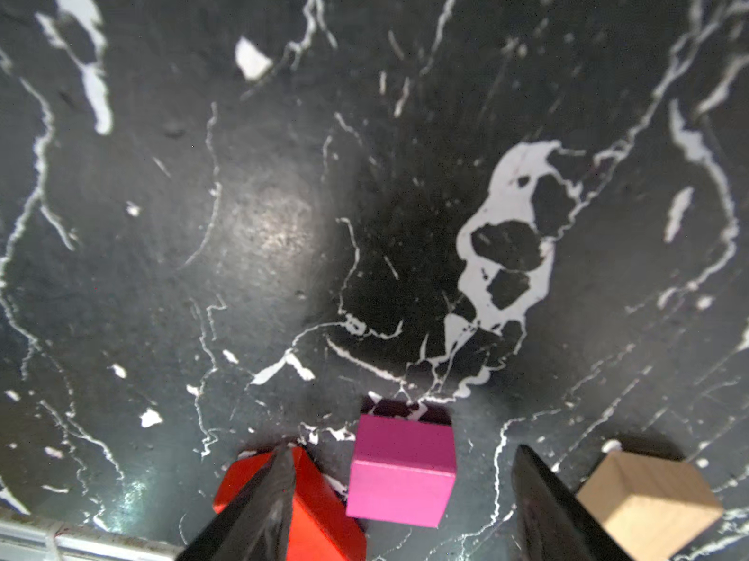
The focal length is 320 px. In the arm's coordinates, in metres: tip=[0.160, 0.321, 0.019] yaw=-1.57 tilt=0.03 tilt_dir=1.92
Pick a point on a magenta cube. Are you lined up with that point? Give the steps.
Magenta cube: at (402, 469)
Where the gripper would land: (407, 462)
Error right in the picture: about -0.001 m
Error up in the picture: about 0.001 m
Picture right, in the arm's axes = (cos(yaw), sin(yaw)) = (cos(-1.57), sin(-1.57)) = (0.001, -1.000)
Picture up, in the arm's axes = (-sin(yaw), cos(yaw)) = (1.000, 0.001)
Move = error right * picture right + error up * picture up = -0.001 * (0.001, -1.000) + 0.001 * (1.000, 0.001) = (0.001, 0.001) m
Goal = tip + move = (0.160, 0.321) + (0.001, 0.001) = (0.161, 0.322) m
Length of the move = sqrt(0.001^2 + 0.001^2) = 0.001 m
Lined up (within 0.02 m)? 0.001 < 0.02, so yes
